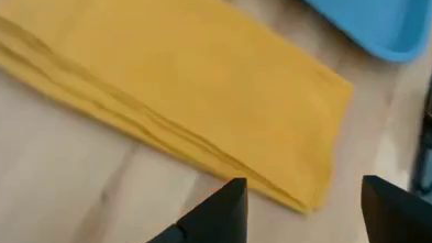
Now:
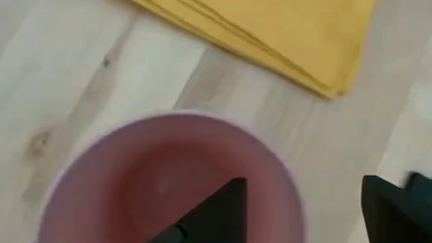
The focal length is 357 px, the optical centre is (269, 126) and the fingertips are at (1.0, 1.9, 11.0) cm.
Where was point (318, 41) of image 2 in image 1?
[292, 163]
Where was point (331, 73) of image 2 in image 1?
[306, 192]
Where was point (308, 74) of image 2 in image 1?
[286, 193]
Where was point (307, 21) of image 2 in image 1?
[284, 147]
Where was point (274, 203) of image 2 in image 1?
out of view
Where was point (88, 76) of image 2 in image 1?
[84, 212]
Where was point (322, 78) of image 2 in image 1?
[299, 197]
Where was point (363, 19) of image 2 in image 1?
[328, 142]
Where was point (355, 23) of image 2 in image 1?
[322, 147]
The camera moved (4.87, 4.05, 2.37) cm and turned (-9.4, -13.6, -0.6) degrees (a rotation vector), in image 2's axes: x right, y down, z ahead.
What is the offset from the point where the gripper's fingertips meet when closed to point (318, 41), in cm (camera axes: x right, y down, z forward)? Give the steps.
Same point in image 1: (292, 163)
Lens distortion: small
Without the rotation = (292, 163) rotated by (9.4, 13.6, 0.6) degrees = (380, 105)
Shift in y = 105 − 41 = 64 px
Pixels from centre = 105 − 126 = -21 px
Depth = (focal length × move down − pixels from centre × move ahead) ÷ shift = (357 × 4.05 − (-21) × 2.37) ÷ 64 = (1445.85 − (-49.77)) ÷ 64 = 1495.62 ÷ 64 = 23.4 cm
Right of the camera = (x − centre x) × depth ÷ focal length = (318 − 269) × 23.4 ÷ 357 = 3.2 cm
Down from the camera = (y − centre y) × depth ÷ focal length = (41 − 126) × 23.4 ÷ 357 = -5.6 cm
From the fingertips = (right, down, depth) − fingertips = (3.2, -5.6, 23.4) − (1.0, 1.9, 11.0) = (2.2, -7.5, 12.4) cm
Between the fingers? no
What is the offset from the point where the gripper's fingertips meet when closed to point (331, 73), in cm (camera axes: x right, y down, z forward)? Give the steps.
Same point in image 1: (306, 192)
Lens distortion: small
Without the rotation = (306, 192) rotated by (9.4, 13.6, 0.6) degrees = (394, 135)
Shift in x = 394 − 331 = 63 px
Pixels from centre = 394 − 269 = 125 px
Depth = (focal length × move right − pixels from centre × move ahead) ÷ shift = (357 × 4.87 − 125 × 2.37) ÷ 63 = (1738.59 − 296.25) ÷ 63 = 1442.34 ÷ 63 = 22.9 cm
Right of the camera = (x − centre x) × depth ÷ focal length = (331 − 269) × 22.9 ÷ 357 = 4.0 cm
Down from the camera = (y − centre y) × depth ÷ focal length = (73 − 126) × 22.9 ÷ 357 = -3.4 cm
From the fingertips = (right, down, depth) − fingertips = (4.0, -3.4, 22.9) − (1.0, 1.9, 11.0) = (3.0, -5.3, 11.9) cm
Between the fingers? no
